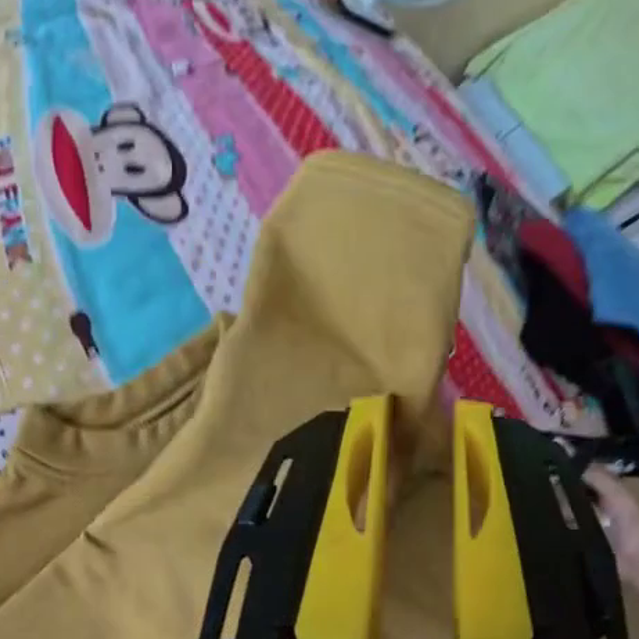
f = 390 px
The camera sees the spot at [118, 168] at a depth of 36.5 cm.
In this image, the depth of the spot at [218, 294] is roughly 35.3 cm.
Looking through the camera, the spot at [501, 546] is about 6.2 cm away.
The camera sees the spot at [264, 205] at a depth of 43.7 cm.
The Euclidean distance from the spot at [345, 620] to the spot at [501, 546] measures 3.4 cm.
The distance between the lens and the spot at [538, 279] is 63.3 cm.
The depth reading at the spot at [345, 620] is 5.5 cm.
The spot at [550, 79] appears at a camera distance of 146.3 cm.
